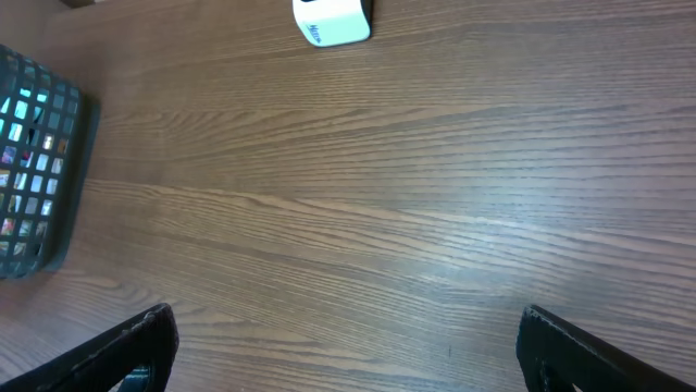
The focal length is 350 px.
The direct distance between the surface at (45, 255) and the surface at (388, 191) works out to 58.3 cm.
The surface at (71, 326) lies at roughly 59.5 cm from the camera.
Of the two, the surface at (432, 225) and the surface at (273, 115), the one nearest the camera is the surface at (432, 225).
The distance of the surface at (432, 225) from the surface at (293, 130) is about 22.5 cm.
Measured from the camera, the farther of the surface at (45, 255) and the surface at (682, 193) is the surface at (45, 255).
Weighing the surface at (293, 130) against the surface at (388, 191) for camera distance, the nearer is the surface at (388, 191).
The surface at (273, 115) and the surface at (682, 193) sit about 44.9 cm from each other.
